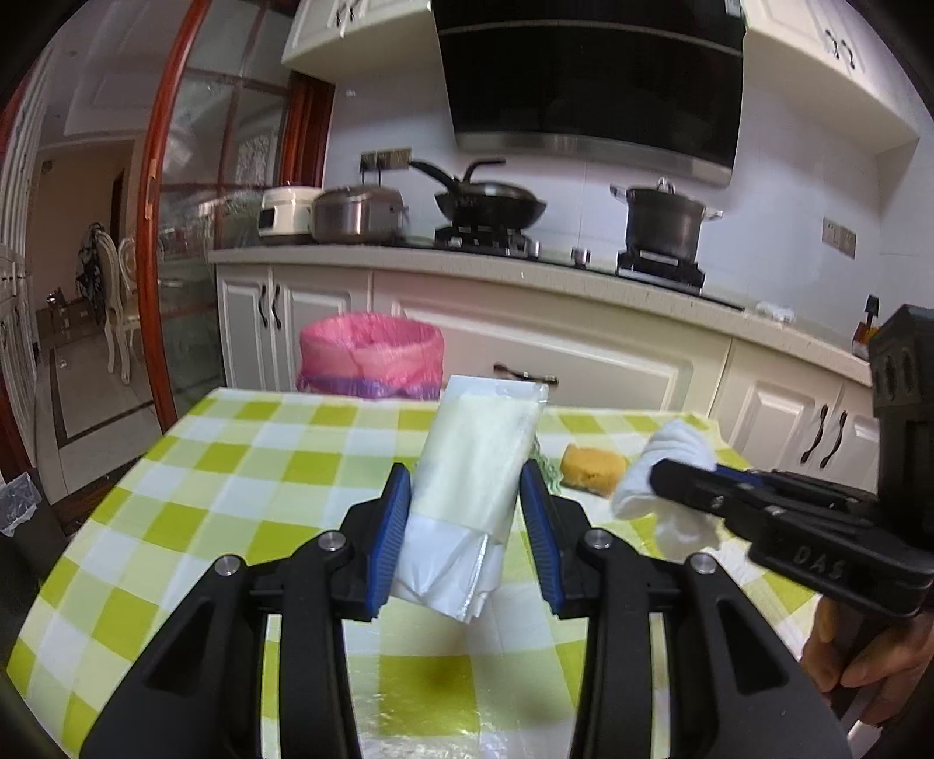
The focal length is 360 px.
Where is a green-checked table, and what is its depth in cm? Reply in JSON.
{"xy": [233, 466], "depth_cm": 31.6}
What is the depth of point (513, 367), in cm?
68.7
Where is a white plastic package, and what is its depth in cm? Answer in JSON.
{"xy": [476, 462], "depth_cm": 11.9}
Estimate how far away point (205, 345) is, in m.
1.218
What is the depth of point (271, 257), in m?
0.847
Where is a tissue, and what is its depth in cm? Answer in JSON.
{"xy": [678, 443], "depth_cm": 15.4}
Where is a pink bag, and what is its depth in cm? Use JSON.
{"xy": [371, 357], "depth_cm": 48.9}
